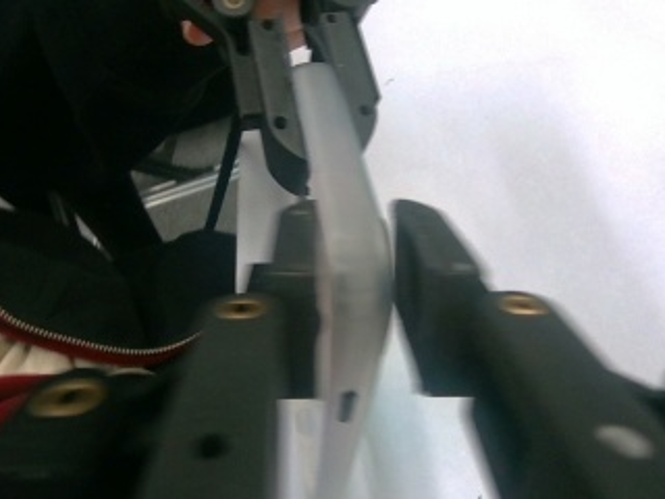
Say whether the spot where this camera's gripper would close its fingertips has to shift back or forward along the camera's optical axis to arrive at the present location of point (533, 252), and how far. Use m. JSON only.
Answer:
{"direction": "forward", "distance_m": 0.130}

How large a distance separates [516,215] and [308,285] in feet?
0.690

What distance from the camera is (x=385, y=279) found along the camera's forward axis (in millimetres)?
86

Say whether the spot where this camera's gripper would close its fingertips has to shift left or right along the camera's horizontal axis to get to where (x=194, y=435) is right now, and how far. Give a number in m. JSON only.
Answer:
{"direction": "left", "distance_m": 0.022}

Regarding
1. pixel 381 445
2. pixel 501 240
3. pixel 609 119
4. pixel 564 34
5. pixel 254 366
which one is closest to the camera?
pixel 254 366

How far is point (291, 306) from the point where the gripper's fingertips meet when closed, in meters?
0.035

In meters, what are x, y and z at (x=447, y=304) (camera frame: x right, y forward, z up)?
(0.020, 0.078, -0.009)

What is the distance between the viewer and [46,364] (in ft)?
0.845

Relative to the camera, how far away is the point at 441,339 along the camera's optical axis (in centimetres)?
7.9

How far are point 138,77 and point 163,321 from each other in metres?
0.166

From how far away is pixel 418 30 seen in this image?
39.0 cm

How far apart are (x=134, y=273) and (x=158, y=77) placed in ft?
0.543

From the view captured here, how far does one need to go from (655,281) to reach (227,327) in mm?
223

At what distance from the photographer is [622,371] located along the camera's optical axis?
0.649 ft

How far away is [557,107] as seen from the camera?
0.964 ft

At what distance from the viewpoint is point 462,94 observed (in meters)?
0.327

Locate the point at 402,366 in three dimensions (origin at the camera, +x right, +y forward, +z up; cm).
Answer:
(3.5, 22.9, -5.9)

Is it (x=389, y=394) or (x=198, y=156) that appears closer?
(x=389, y=394)

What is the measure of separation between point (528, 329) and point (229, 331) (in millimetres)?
45

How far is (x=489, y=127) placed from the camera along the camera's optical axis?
0.988ft

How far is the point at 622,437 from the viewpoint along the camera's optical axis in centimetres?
4.8

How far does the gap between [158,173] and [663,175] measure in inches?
59.90

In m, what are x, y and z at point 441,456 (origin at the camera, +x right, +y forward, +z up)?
(0.048, 0.200, -0.092)

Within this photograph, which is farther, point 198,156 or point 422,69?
point 198,156

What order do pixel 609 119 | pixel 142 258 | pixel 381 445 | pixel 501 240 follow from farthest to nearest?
pixel 142 258 → pixel 609 119 → pixel 501 240 → pixel 381 445

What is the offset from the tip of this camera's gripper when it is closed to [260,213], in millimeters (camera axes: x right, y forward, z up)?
(-58, 212, 33)

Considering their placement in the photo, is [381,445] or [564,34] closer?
[381,445]
